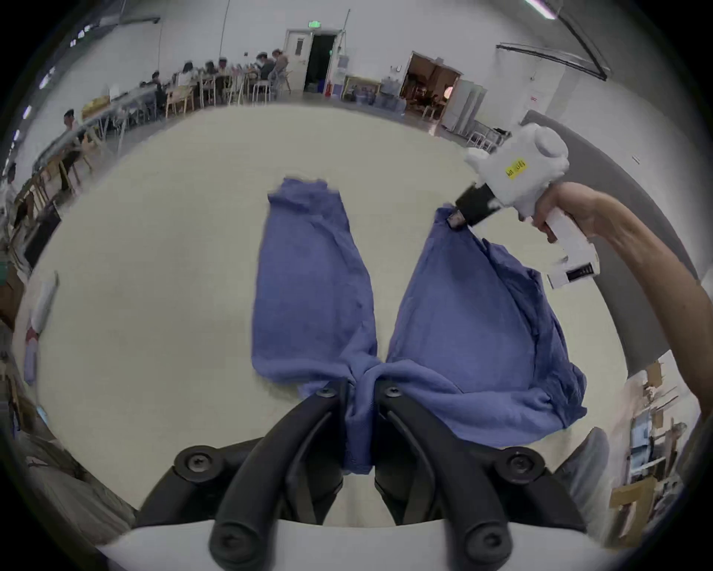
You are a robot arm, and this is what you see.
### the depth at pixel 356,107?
roughly 3.875 m

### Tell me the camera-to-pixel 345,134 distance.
roughly 0.612 m

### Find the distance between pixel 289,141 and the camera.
roughly 0.492 m

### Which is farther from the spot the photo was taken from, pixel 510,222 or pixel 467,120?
pixel 467,120

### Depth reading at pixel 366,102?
roughly 4.267 m

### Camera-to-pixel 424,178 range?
roughly 0.518 m

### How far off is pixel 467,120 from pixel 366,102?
roughly 2.944 m

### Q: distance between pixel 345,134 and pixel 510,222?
roughly 0.618 m

